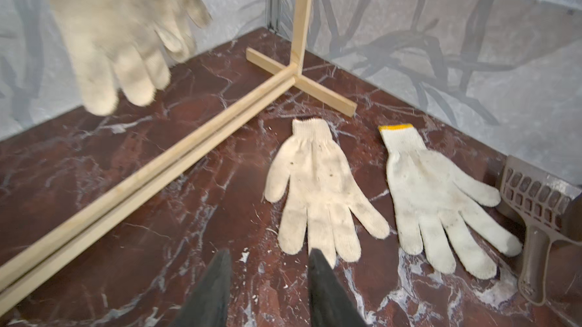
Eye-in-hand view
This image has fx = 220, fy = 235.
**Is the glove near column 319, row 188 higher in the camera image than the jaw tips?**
Yes.

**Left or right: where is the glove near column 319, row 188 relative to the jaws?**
The answer is right.

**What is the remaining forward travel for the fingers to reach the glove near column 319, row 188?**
Roughly 182 mm ahead of the tips.

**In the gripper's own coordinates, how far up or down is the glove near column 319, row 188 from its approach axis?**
Go 113 mm down.

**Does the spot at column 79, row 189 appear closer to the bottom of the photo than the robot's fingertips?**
No.

